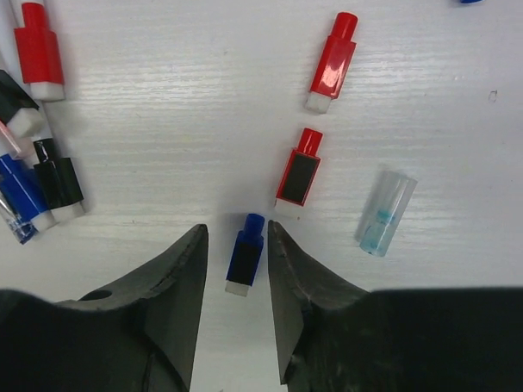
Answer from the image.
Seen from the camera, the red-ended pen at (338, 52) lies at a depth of 14 centimeters.
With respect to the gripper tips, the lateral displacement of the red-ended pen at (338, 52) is 4 centimeters to the right.
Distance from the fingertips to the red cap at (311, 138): 5 centimeters.
